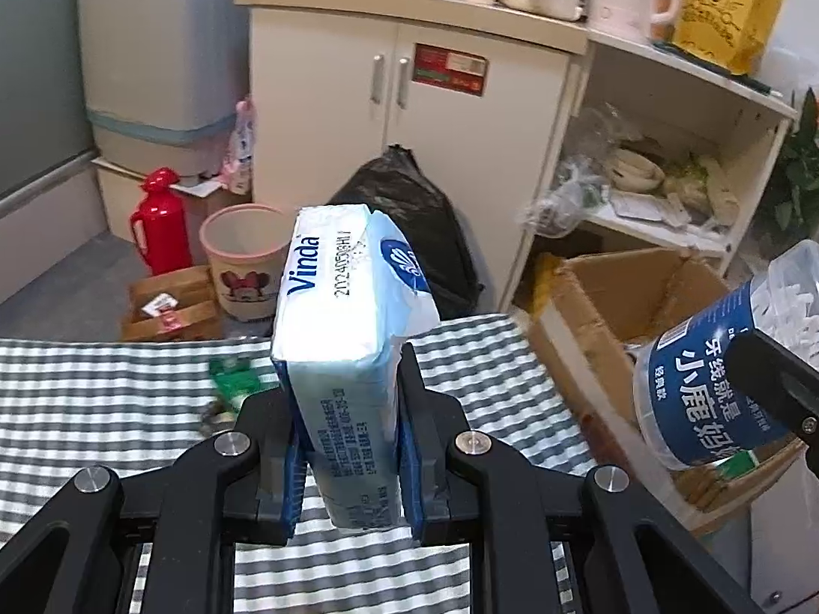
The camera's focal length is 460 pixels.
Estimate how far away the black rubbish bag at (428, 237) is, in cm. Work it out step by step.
Actual size ~ 34.9 cm
Opposite edges: (360, 167), (480, 291)
Size in the image = sqrt((480 - 360)**2 + (291 - 167)**2) = 173 px
Depth = focal length * actual size / size in the image = 460 * 34.9 / 173 = 92.8 cm
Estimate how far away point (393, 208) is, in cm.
89.2
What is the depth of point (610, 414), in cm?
32.0
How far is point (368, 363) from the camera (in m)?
0.07
